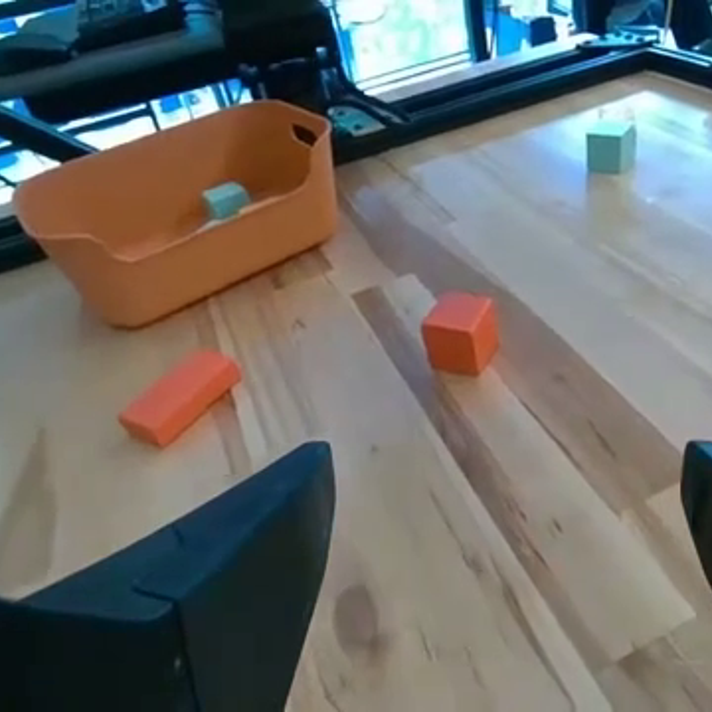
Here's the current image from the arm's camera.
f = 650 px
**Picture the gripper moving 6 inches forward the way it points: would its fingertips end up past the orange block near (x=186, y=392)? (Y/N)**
N.

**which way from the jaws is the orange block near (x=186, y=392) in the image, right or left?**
Left.

